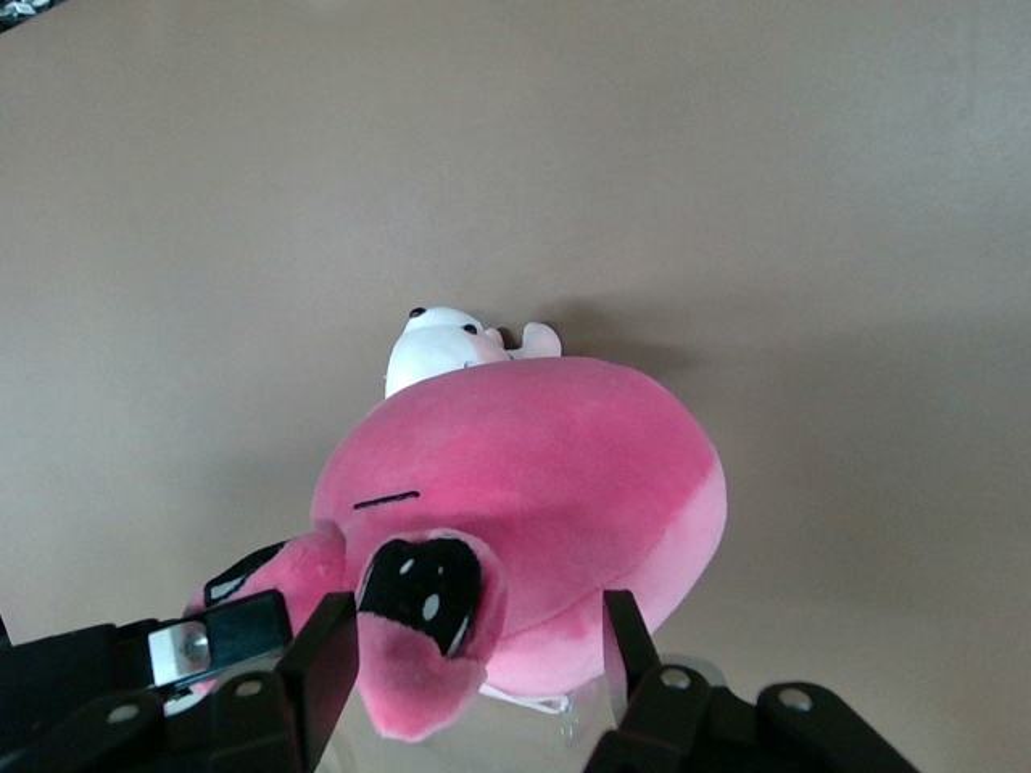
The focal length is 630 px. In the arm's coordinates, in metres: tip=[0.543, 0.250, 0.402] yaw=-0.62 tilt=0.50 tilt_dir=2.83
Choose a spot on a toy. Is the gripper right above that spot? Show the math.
Toy: at (506, 490)
Spot straight below the gripper: (478, 615)
Offset right in the picture ≈ -0.012 m (measured parallel to the ground, though from here the point appears right of the landing spot)
Offset up in the picture ≈ 0.017 m
Picture right, in the arm's axes = (cos(yaw), sin(yaw)) = (cos(-0.62), sin(-0.62)) = (0.814, -0.581)
Picture up, in the arm's axes = (-sin(yaw), cos(yaw)) = (0.581, 0.814)
Move = offset right × picture right + offset up × picture up = -0.012 × (0.814, -0.581) + 0.017 × (0.581, 0.814) = (0.000, 0.021) m
Target = tip + move = (0.543, 0.250) + (0.000, 0.021) = (0.543, 0.271) m
Length of the move = √(0.000² + 0.021²) = 0.021 m
Lined up (within 0.02 m)? 0.021 ≥ 0.02, so no
